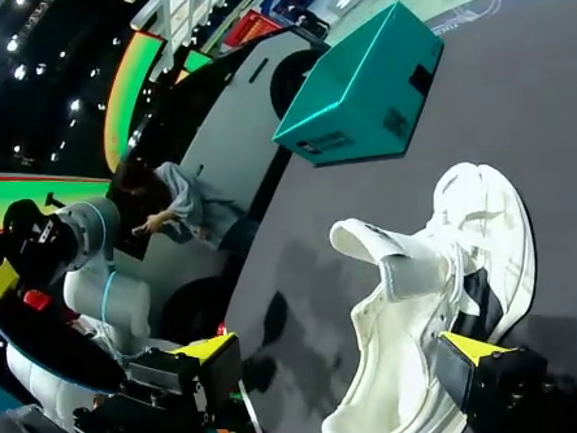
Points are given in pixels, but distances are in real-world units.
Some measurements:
distance from the point at (152, 163) to the point at (410, 178) is roughly 248.3 centimeters
Along the camera's viewing axis, the point at (152, 163) is 233.5 centimeters out.
Measured point to point, the point at (209, 152) and the point at (351, 346) are 240.4 centimeters apart.
The scene depth at the point at (503, 223) is 17.4 centimeters.
The point at (351, 346) lies at roughly 34.6 centimeters from the camera.
Looking through the camera, the point at (526, 135) is about 21.5 centimeters away.
The actual distance between the point at (503, 223) and the point at (222, 31) is close to 718.5 centimeters.
